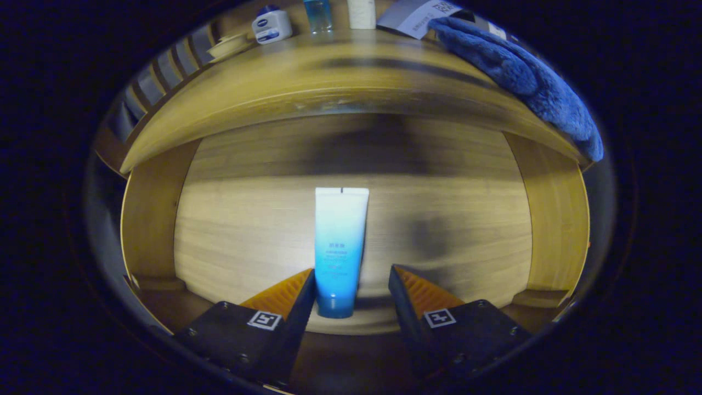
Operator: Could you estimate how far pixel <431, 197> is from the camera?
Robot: 16.3 centimetres.
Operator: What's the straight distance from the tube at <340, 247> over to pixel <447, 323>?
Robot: roughly 9.5 centimetres
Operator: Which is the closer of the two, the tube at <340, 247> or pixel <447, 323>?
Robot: Pixel <447, 323> is nearer the lens.
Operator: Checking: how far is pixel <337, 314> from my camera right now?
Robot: Looks like 12.0 centimetres.
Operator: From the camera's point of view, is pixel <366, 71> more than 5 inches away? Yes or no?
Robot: No
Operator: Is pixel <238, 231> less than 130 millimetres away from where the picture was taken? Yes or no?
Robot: No
